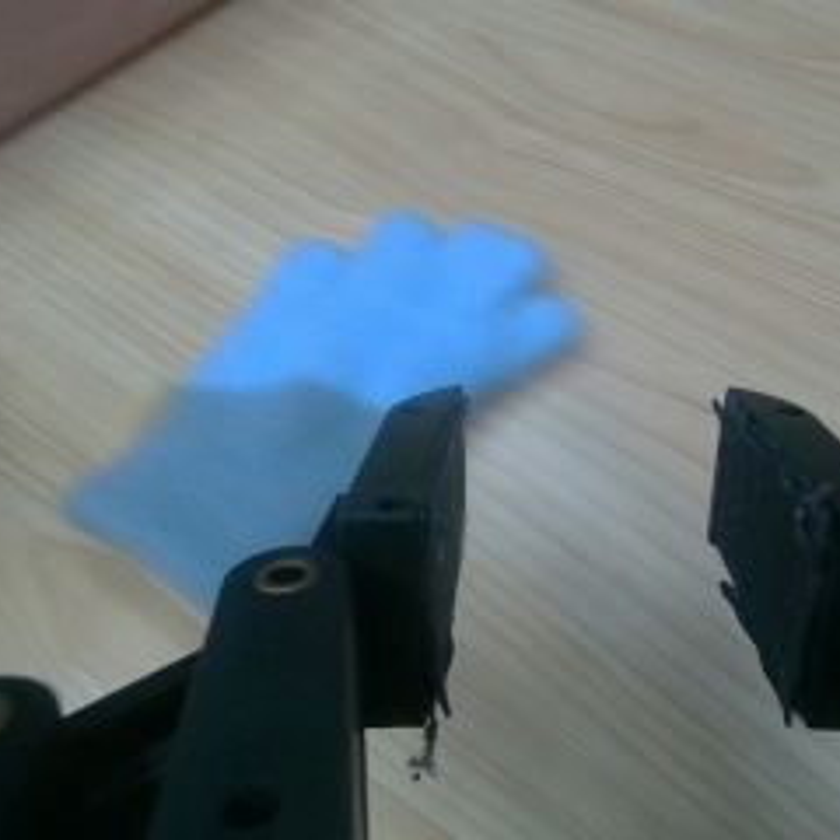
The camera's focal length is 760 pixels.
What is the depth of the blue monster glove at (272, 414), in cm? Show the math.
Physical span ≈ 13.0 cm
Endpoints: (105, 539), (512, 235)
Apparent span = √((512 − 105)² + (539 − 235)²) = 508 px
Depth = focal length × physical span / apparent span = 760 × 13.0 / 508 = 19.4 cm
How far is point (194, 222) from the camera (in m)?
0.241
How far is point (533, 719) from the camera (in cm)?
15.9
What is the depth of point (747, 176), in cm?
24.1
